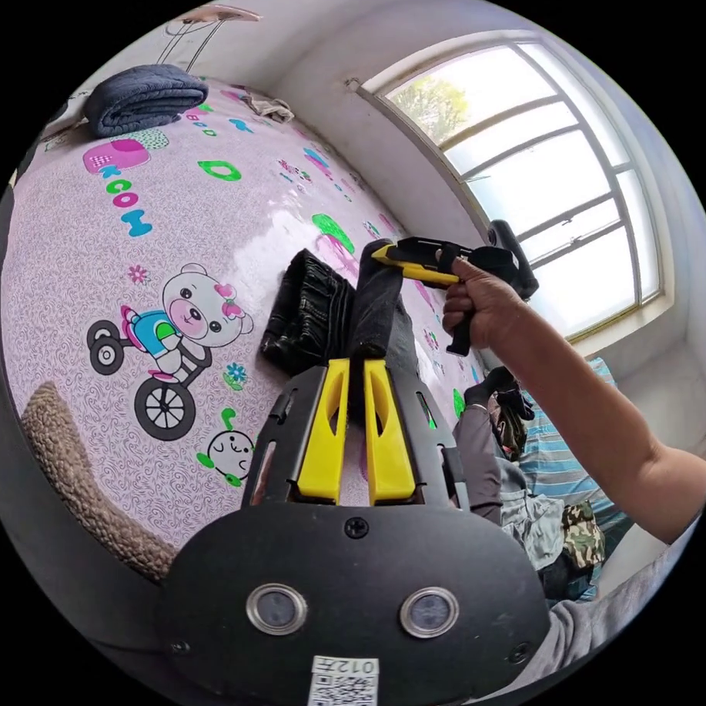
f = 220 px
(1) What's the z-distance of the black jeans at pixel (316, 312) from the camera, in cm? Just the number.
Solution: 22.4
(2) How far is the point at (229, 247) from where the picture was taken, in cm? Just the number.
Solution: 20.7
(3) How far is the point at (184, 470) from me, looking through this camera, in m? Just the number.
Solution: 0.108
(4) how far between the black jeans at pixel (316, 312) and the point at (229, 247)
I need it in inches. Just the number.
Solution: 5.1
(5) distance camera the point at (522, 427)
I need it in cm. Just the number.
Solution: 81.3
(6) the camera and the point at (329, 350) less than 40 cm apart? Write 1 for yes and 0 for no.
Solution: 1
